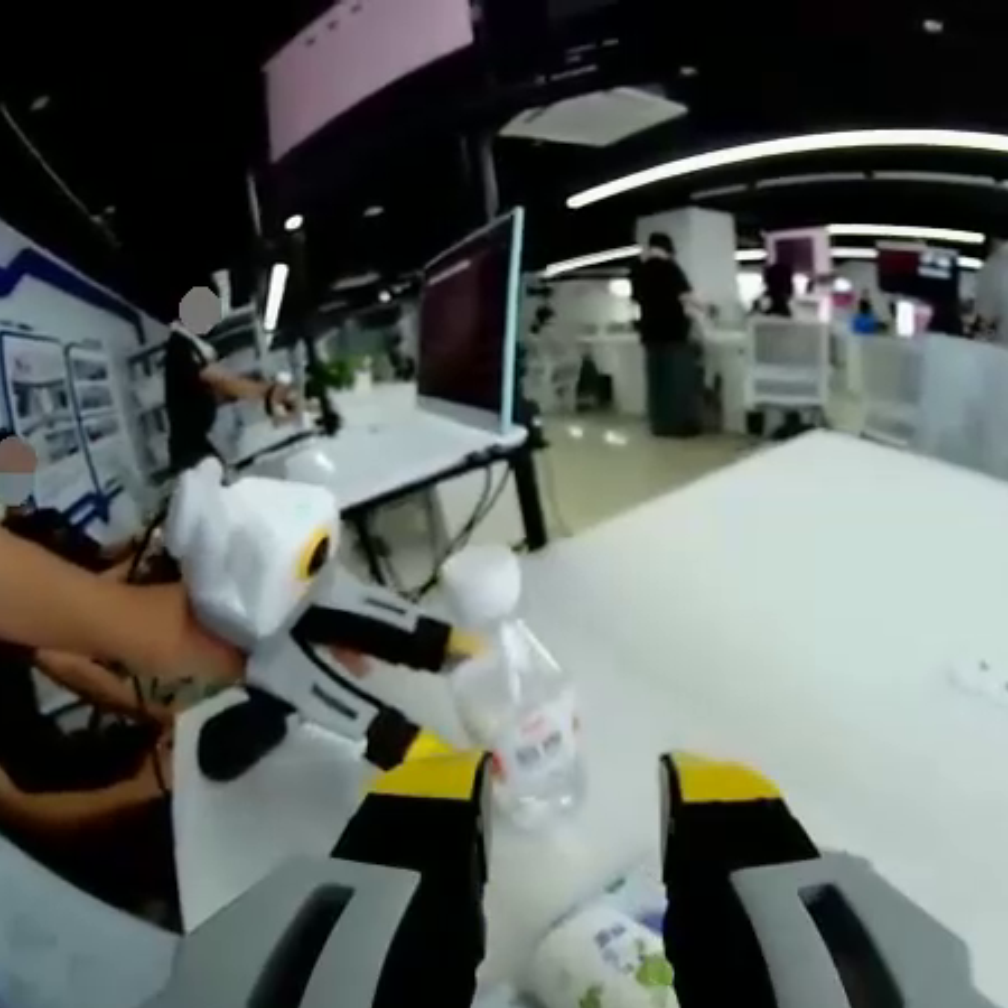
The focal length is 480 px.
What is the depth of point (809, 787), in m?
0.243
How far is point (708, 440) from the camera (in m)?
3.529
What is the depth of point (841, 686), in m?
0.310
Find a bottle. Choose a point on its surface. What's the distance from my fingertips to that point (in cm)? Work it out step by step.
Where the fingertips would meet: pixel (606, 739), depth ≈ 12.8 cm
Bottle: pixel (514, 693), depth ≈ 20.1 cm
Forward = object depth - fingertip depth = 20.1 - 12.8 = 7.3 cm
Right of the fingertips ≈ -3.5 cm
Down from the fingertips ≈ 1.0 cm
Straight-line distance = sqrt(forward^2 + right^2 + down^2) = sqrt(7.3^2 + (-3.5)^2 + 1.0^2) = 8.2 cm
